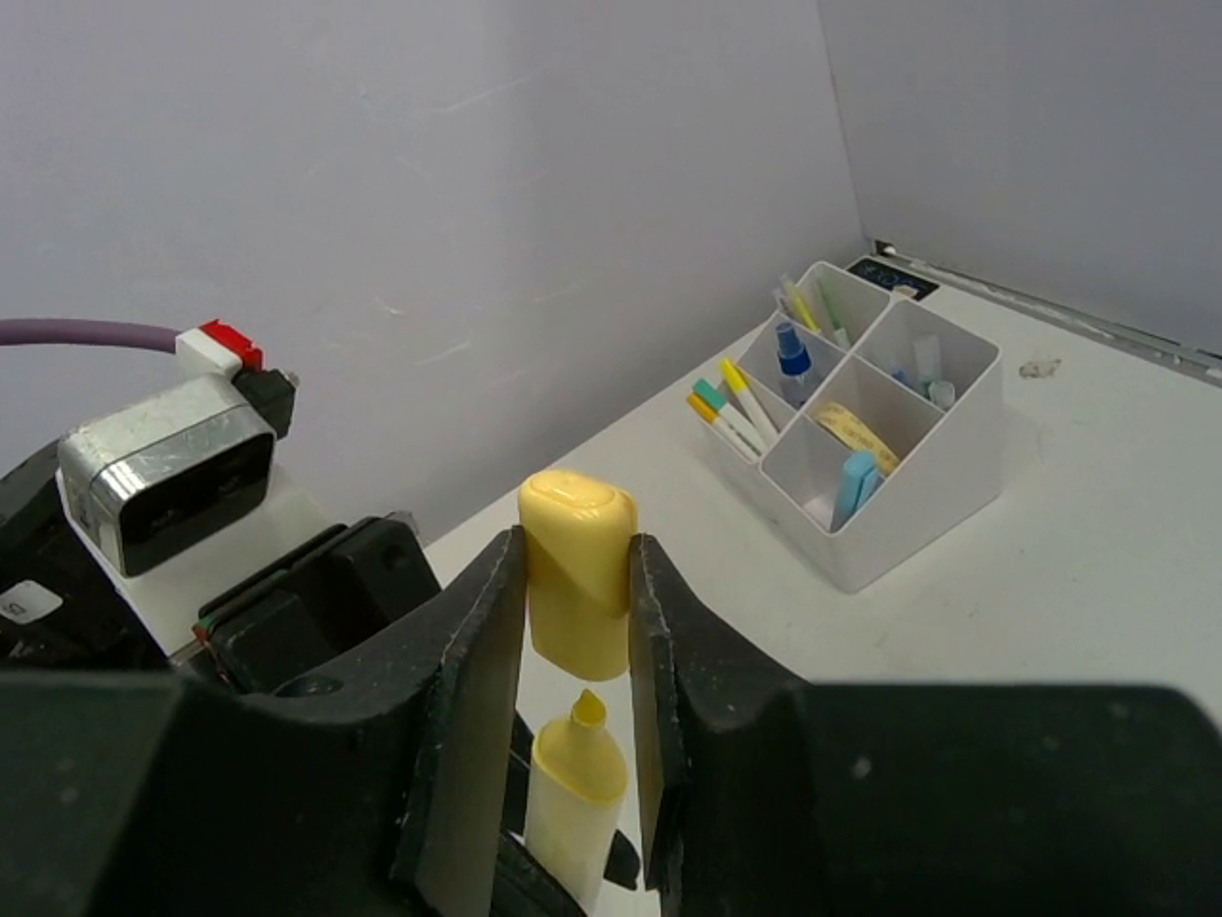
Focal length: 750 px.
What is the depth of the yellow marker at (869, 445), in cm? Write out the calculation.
Physical span ≈ 6.2 cm
Endpoints: (823, 407), (895, 467)
Span in the image = √((895 - 823)² + (467 - 407)²) = 94 px
Distance from the camera = focal length × physical span / span in the image = 750 × 6.2 / 94 = 49.5 cm
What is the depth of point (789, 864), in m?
0.039
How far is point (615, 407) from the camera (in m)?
0.835
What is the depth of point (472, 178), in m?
0.652
